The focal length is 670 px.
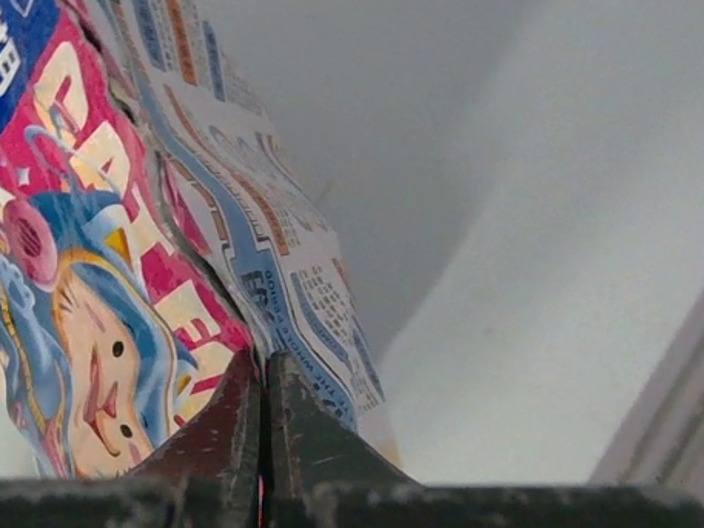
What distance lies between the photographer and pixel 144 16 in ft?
0.592

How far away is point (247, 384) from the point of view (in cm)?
11.8

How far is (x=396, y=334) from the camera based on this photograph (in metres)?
0.434

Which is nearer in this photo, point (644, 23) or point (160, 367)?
point (160, 367)

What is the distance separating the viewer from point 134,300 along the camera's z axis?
0.562ft

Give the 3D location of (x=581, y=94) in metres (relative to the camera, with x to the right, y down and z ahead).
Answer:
(0.155, -0.116, 0.481)

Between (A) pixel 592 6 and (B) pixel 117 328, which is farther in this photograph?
(A) pixel 592 6

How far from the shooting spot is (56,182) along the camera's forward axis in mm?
178

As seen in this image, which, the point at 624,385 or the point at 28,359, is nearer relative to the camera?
the point at 28,359

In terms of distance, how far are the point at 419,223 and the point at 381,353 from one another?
3.50 inches

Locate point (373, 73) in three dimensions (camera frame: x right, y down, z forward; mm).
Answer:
(13, -129, 457)

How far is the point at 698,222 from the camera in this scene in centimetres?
48.2

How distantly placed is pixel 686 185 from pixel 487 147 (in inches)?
5.54

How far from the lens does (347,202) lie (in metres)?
0.440

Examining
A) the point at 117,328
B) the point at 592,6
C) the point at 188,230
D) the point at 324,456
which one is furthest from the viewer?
the point at 592,6

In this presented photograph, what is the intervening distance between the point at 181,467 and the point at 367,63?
1.346 feet

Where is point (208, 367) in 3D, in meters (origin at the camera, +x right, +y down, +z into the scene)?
(-0.035, 0.025, 0.159)

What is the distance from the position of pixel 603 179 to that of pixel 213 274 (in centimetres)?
38.2

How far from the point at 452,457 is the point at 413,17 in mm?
296

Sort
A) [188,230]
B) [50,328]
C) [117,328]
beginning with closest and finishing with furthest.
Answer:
[188,230] < [117,328] < [50,328]

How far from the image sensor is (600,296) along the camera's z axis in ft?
1.513

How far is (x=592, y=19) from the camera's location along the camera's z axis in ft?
1.611

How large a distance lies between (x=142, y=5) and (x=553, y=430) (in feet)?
1.209
